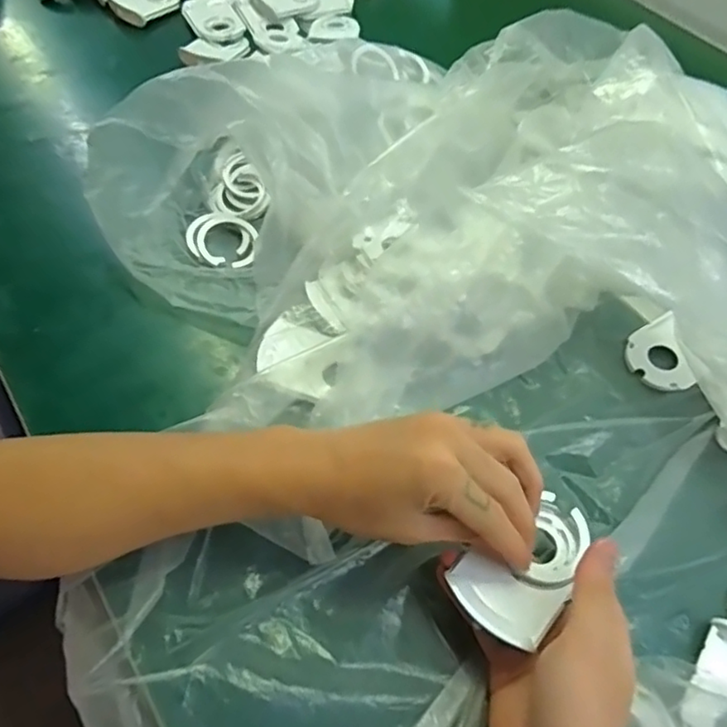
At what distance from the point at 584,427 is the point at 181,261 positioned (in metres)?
0.336

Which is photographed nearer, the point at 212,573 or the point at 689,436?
the point at 212,573

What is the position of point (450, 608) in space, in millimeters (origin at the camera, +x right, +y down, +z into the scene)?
(52, 145, 362)

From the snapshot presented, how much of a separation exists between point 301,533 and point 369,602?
5.7cm

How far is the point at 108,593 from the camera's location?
347 mm

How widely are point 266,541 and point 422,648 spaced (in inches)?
4.35

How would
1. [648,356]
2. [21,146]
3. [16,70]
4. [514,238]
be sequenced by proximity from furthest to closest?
[16,70]
[21,146]
[648,356]
[514,238]

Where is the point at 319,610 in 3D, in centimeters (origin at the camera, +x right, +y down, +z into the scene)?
(-2.6, 14.4, 35.6)

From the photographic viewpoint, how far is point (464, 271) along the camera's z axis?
15.79 inches

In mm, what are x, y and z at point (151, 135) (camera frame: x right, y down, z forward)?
(-169, -182, 488)

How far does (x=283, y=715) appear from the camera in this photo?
31.2cm

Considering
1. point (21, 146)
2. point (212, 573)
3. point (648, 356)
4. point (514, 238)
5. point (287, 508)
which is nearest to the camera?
point (287, 508)

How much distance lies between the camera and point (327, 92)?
531 millimetres

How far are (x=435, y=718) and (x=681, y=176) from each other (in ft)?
1.163

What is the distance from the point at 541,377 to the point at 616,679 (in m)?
0.231

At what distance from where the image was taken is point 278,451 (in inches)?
13.15

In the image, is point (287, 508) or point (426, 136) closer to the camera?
point (287, 508)

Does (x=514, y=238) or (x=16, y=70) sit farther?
(x=16, y=70)

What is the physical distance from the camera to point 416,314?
0.410 m

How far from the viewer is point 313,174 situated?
0.491 meters

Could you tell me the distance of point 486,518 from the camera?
30.7 cm

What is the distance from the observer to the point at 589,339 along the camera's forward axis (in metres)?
0.488

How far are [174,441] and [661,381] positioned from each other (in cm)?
35.8
